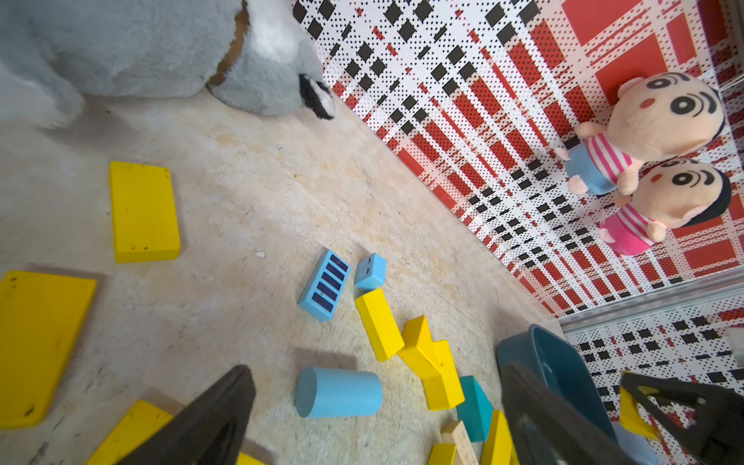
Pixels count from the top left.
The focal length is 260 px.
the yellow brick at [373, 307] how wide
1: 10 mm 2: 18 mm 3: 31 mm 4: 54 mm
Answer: 3
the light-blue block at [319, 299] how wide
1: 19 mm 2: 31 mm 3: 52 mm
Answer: 2
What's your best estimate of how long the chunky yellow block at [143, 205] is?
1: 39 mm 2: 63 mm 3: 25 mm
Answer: 2
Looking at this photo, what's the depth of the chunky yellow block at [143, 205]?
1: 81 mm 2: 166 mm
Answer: 2
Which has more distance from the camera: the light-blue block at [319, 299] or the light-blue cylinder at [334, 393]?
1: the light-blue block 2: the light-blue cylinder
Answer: 1
